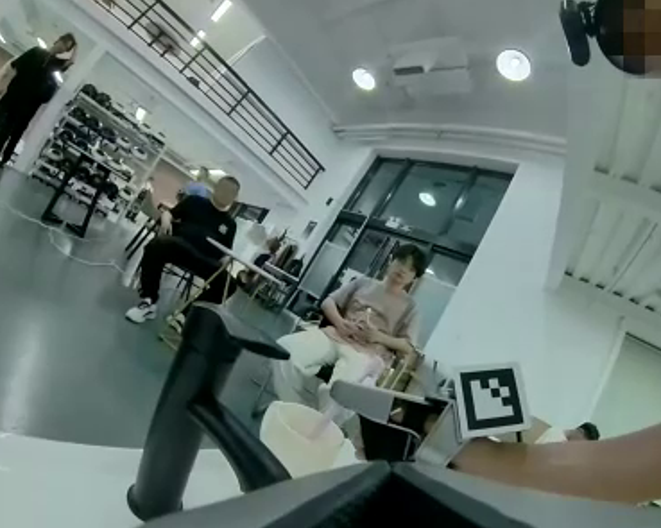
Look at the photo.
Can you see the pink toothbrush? No.
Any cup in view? Yes.
